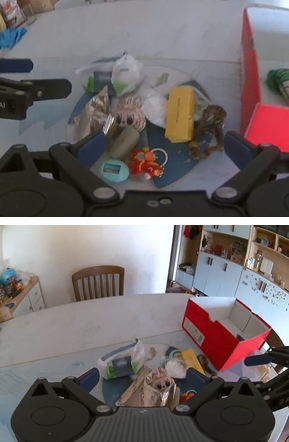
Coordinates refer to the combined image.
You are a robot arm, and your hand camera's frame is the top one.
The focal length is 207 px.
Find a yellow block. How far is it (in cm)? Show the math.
Position in the image: (180, 115)
Edge pixels: (166, 113), (193, 115)
Size in pixels = sqrt((193 - 166)^2 + (115 - 113)^2) = 27 px
Physical size ≈ 3.5 cm
Depth = focal length * physical size / size in pixels = 207 * 3.5 / 27 = 26.8 cm
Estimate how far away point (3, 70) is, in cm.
19.3
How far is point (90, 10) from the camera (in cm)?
65.6
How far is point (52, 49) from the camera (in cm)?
51.8
